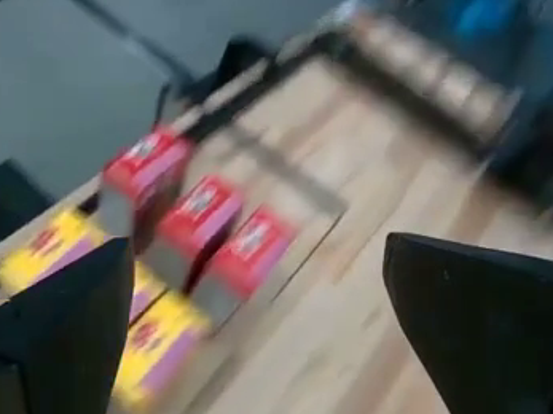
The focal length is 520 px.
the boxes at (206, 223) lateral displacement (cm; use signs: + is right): -1.4
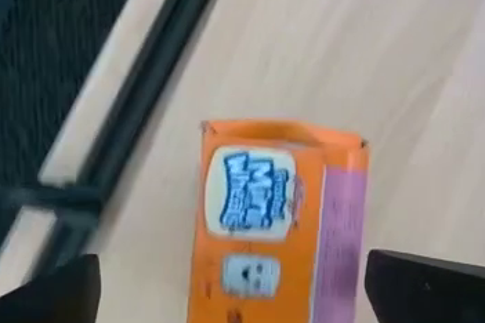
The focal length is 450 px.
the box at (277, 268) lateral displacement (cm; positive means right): 1.1
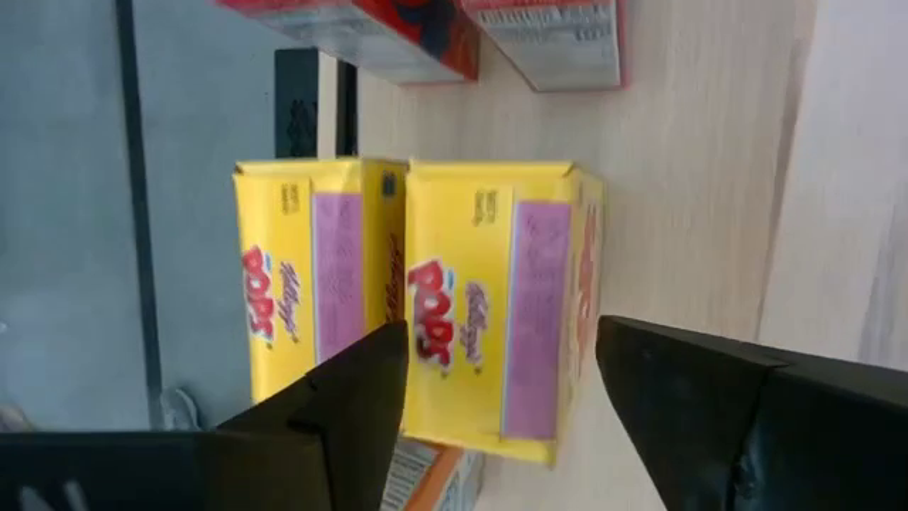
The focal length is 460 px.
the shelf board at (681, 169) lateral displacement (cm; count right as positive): 8.7
